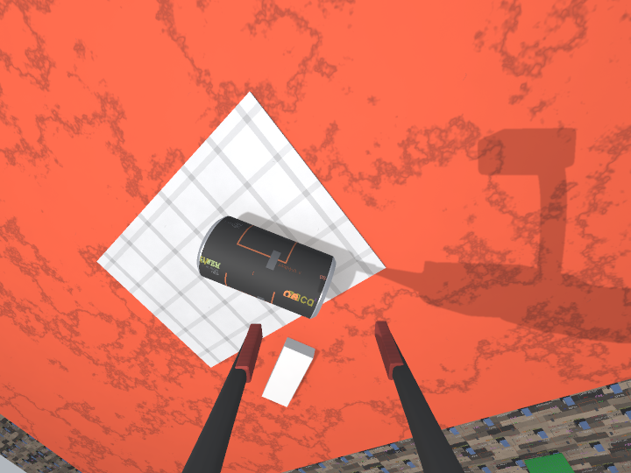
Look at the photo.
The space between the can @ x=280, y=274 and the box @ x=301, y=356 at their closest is 0.086 meters.
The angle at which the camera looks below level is 67 degrees.
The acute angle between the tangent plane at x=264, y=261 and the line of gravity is 52 degrees.
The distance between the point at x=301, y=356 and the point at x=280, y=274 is 0.154 meters.
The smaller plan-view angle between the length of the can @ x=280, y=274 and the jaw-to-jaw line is 20 degrees.
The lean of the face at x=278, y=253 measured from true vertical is 32 degrees.
